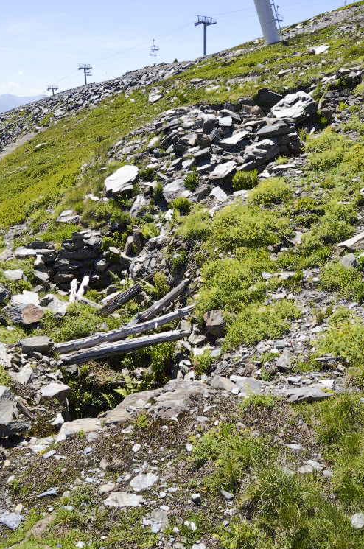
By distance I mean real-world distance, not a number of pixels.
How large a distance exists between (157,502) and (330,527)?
266cm

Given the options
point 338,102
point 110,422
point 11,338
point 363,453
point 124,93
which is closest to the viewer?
point 363,453

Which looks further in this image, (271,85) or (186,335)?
(271,85)

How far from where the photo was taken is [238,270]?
12289mm

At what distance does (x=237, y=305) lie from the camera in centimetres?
1117

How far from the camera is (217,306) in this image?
11.6m

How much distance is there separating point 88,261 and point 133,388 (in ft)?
28.8

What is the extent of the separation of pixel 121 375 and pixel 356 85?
20.1m

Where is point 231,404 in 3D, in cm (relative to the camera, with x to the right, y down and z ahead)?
(105, 275, 813)

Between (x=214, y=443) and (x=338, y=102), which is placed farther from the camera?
(x=338, y=102)

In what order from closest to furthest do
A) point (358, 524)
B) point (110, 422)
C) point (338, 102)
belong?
point (358, 524), point (110, 422), point (338, 102)

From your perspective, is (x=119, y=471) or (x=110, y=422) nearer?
(x=119, y=471)

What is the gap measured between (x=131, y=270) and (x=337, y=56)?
77.9ft

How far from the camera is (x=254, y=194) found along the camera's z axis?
51.1 feet

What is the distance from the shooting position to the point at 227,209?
1538 centimetres

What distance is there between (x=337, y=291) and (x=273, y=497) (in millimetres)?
6134

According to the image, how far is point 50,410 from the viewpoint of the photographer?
9.71 metres

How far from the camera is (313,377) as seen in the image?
8.20m

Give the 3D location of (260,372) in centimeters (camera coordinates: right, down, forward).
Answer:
(181, 226, 888)

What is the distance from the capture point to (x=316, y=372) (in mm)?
8322

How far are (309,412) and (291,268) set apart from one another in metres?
5.53

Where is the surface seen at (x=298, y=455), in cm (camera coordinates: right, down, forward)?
(197, 305, 651)

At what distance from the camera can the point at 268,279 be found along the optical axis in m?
11.7
